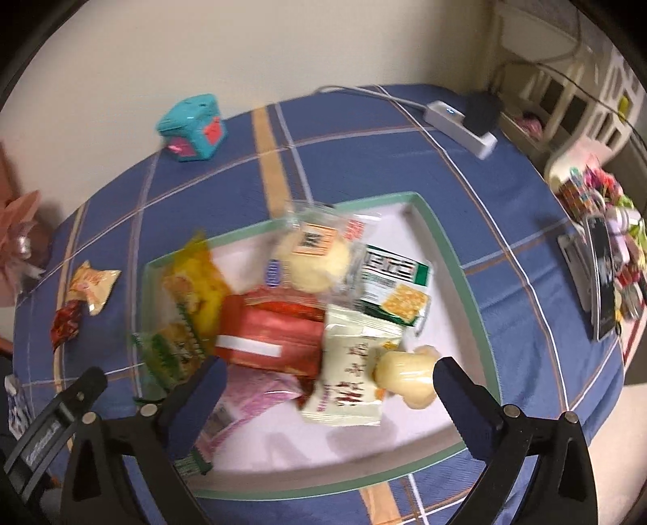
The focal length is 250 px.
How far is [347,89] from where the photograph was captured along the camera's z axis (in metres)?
0.36

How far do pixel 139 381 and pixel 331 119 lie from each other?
430 mm

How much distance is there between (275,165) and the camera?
0.28 meters

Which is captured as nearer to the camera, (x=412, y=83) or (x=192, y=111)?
(x=192, y=111)

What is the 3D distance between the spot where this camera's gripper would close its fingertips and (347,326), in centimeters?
5.5

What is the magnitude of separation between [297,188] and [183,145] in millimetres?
196

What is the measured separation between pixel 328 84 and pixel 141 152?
375mm

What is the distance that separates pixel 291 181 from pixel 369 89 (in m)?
0.29

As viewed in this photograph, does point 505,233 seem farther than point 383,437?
Yes

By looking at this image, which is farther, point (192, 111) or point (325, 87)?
point (325, 87)

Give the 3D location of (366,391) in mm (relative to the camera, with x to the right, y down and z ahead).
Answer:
(28, 76, 165)

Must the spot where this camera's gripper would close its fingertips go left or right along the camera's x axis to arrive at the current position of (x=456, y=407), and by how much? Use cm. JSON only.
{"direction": "right", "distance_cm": 4.8}

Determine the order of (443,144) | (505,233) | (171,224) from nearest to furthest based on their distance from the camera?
(505,233) < (171,224) < (443,144)

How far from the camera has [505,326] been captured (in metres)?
0.20

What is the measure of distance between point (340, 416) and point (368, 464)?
5.7 centimetres

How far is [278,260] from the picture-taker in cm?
17.2

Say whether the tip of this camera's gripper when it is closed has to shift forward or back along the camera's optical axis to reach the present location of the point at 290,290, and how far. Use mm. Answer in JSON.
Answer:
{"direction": "forward", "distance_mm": 47}

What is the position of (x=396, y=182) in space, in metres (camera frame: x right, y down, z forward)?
(0.079, -0.119, 0.266)

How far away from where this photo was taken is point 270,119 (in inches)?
13.08

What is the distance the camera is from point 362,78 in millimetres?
353

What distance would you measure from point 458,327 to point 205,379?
20.0 cm

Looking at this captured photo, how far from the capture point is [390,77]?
0.36 m

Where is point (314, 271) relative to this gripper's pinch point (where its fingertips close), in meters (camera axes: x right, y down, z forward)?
(-0.010, -0.045, 0.043)

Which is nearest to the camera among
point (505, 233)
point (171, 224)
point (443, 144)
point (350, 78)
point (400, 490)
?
point (400, 490)

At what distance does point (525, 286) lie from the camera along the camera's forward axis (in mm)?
213

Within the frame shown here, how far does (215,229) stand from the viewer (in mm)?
255

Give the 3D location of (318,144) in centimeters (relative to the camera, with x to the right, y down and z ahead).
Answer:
(-1.3, -18.7, 29.6)
